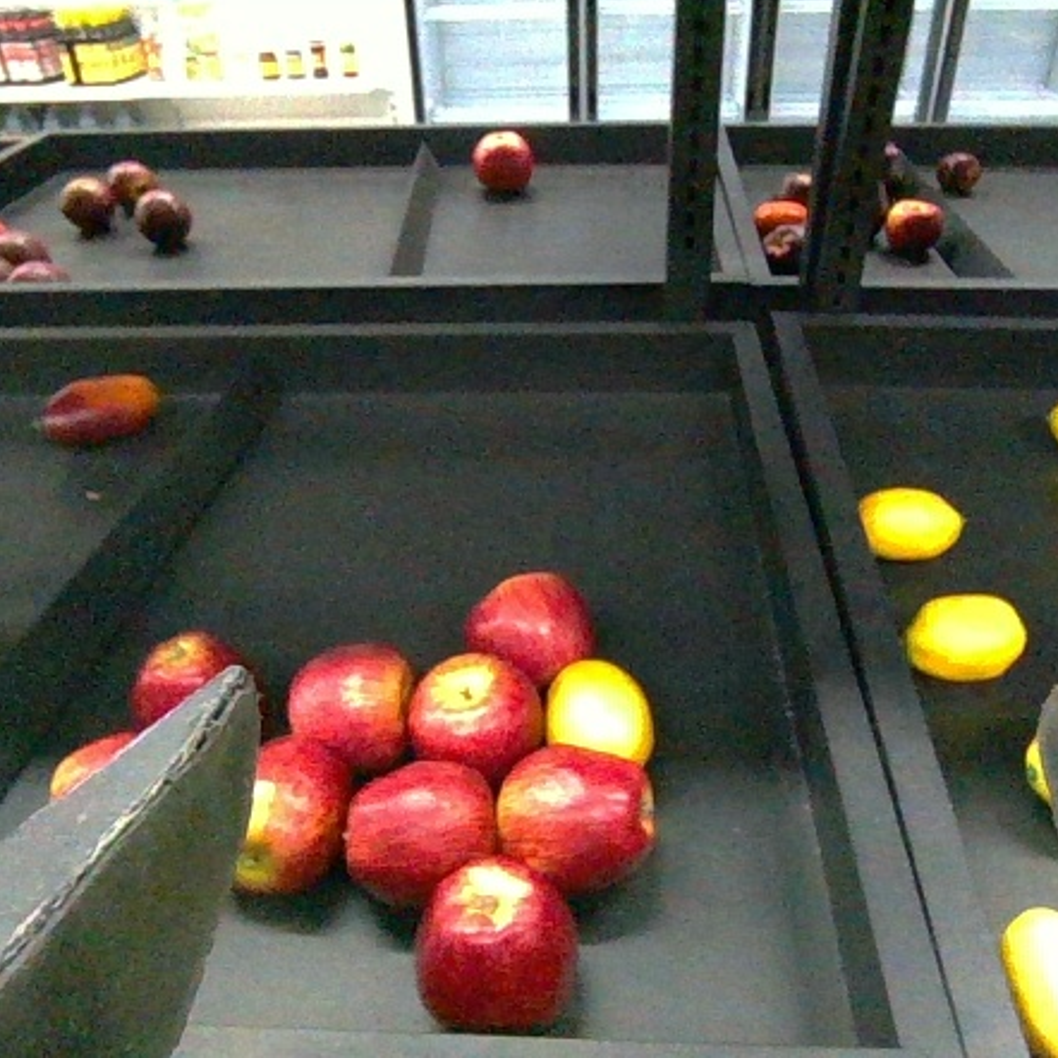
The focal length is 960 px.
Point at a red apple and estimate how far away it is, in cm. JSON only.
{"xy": [499, 944], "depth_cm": 43.3}
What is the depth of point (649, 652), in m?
0.677
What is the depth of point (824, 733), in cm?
55.0
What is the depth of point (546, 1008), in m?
0.436
